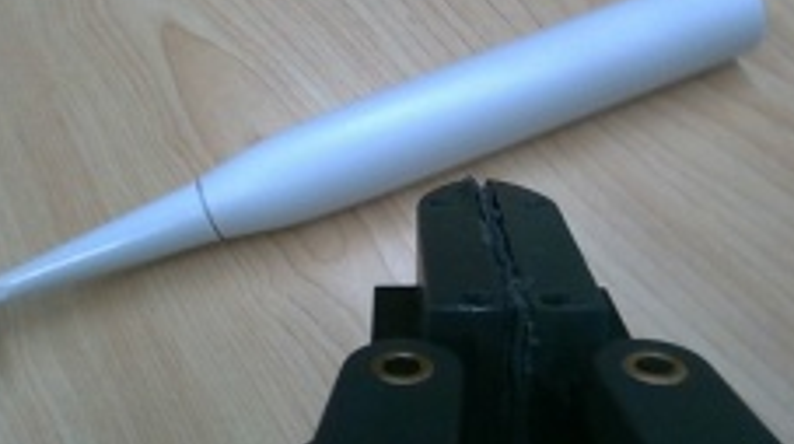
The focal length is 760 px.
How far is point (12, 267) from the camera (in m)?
0.20
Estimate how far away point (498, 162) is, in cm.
20.1
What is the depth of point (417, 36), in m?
0.23
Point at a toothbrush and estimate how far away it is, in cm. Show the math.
Location: (410, 134)
Edge pixels: (302, 124), (336, 213)
Apparent span = sqrt((336 - 302)^2 + (213 - 124)^2) = 95 px
Physical span ≈ 2.4 cm
Distance from the camera = focal length * physical span / apparent span = 760 * 2.4 / 95 = 19.2 cm
